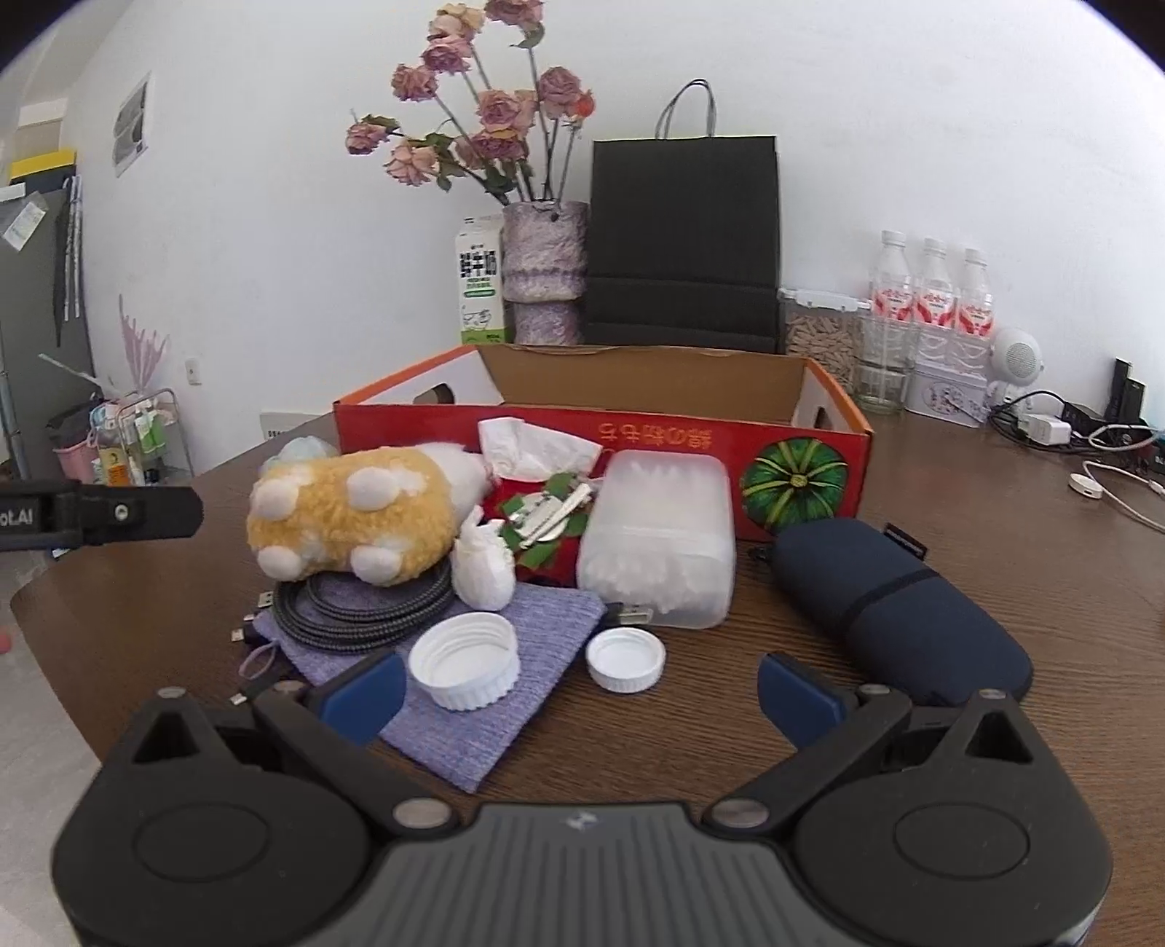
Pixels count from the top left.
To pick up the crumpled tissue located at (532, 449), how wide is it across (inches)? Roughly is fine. About 1 inch across.
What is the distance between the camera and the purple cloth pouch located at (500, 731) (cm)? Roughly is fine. Estimated at 18 centimeters.
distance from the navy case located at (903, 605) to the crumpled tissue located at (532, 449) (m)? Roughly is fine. I get 0.20 meters.
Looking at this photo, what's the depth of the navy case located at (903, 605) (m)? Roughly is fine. Roughly 0.19 meters.
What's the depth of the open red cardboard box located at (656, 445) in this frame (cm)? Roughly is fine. Looks like 28 centimeters.
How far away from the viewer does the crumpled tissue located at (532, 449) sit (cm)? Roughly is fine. Maybe 28 centimeters.
